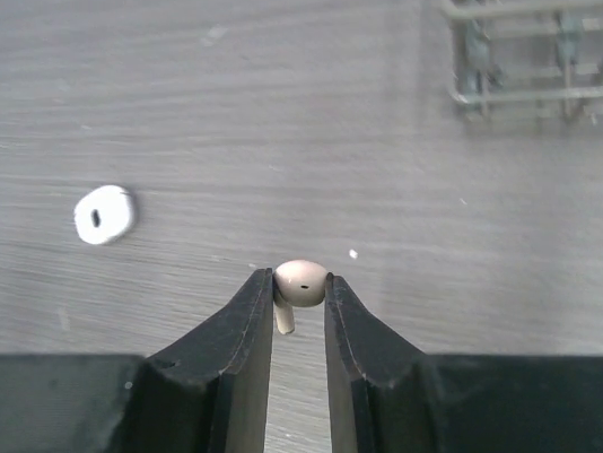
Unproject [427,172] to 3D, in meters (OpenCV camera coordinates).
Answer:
(0.087, -0.037, 0.303)

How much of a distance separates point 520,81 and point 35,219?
0.450 meters

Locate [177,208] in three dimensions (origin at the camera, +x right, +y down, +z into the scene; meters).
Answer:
(-0.106, -0.015, 0.380)

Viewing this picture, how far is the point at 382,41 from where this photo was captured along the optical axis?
335mm

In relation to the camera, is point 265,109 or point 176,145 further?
point 176,145

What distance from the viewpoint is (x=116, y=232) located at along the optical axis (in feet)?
1.263

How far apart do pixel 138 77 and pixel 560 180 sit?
37.2 centimetres

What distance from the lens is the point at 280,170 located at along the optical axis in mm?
348

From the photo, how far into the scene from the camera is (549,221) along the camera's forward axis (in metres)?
0.268

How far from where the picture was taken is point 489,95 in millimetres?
281

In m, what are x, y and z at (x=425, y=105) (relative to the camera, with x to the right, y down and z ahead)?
(0.088, -0.085, 0.313)

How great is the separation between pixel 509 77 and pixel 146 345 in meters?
0.341

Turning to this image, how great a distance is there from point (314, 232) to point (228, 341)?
0.242m

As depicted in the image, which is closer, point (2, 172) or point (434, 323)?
point (434, 323)

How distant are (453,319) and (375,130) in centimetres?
14.3

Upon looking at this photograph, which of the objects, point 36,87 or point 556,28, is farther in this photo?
point 36,87

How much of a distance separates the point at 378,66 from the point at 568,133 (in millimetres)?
139

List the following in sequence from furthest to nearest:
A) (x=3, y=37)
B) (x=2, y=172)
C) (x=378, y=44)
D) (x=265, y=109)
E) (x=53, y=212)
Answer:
(x=3, y=37), (x=2, y=172), (x=53, y=212), (x=265, y=109), (x=378, y=44)

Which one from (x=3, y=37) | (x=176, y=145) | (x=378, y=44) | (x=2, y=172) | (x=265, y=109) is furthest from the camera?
(x=3, y=37)

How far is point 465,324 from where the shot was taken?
0.276 metres

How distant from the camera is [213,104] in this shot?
0.386m

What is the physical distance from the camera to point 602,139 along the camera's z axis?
0.265 m

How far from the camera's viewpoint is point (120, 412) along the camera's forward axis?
0.035m
